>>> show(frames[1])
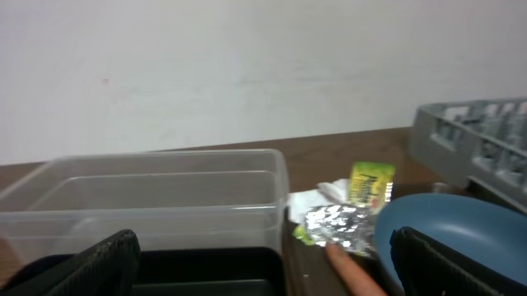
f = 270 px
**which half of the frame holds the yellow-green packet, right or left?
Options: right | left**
right

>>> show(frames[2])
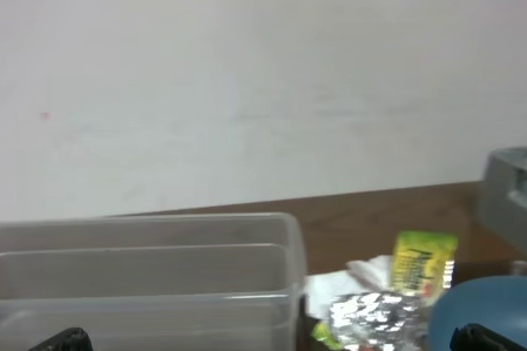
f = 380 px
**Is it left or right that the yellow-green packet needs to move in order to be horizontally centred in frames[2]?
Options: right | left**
left

